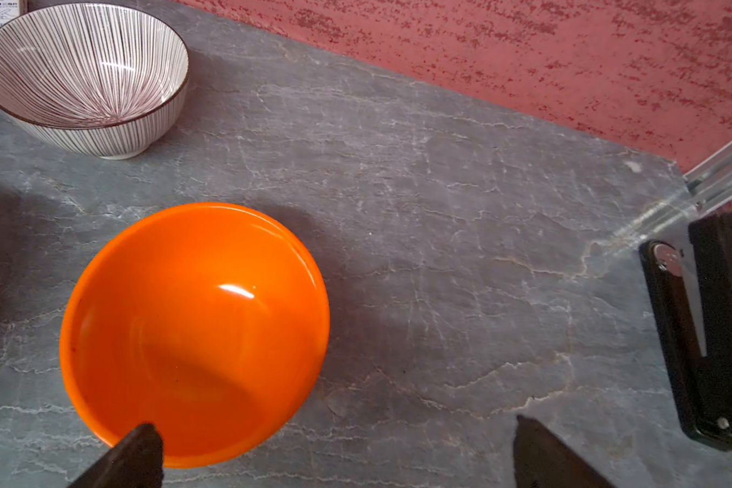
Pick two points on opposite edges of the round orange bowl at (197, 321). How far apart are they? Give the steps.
Real size ≈ 11.2 cm
Opposite edges: (75, 287), (316, 379)
Size in pixels = sqrt((316 - 75)^2 + (379 - 287)^2) = 258 px
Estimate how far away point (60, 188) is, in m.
0.246
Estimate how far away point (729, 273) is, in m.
0.249
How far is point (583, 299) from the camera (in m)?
0.280
